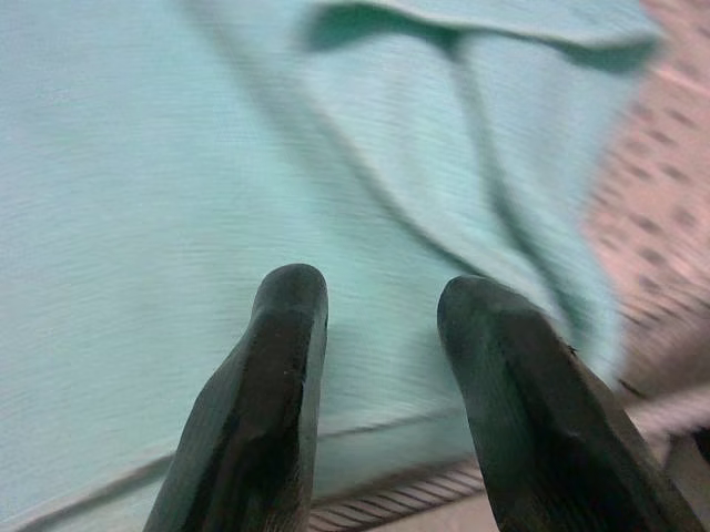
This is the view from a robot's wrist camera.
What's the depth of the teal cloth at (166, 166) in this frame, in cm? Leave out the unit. 14.6
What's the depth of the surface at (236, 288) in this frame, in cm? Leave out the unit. 12.8
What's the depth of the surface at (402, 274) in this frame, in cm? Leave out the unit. 12.8
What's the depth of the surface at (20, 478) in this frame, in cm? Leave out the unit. 10.8
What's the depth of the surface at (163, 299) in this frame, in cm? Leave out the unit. 12.7
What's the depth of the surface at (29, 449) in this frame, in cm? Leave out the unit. 11.1
